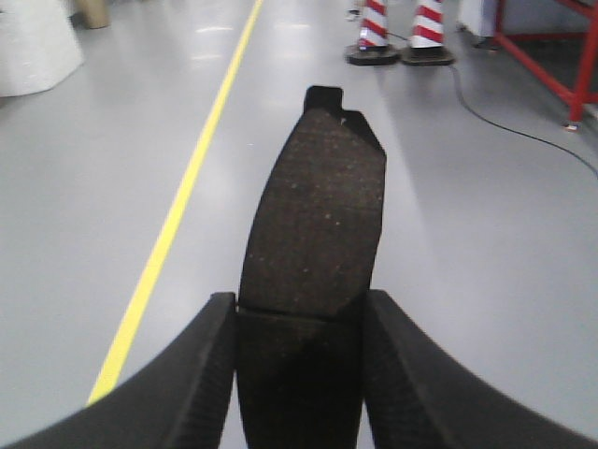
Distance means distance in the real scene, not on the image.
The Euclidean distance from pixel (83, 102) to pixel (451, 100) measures 2.3 m.
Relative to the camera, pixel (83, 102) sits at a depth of 3.0 m.
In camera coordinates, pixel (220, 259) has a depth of 1.7 m.
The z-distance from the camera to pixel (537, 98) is 2.8 m.
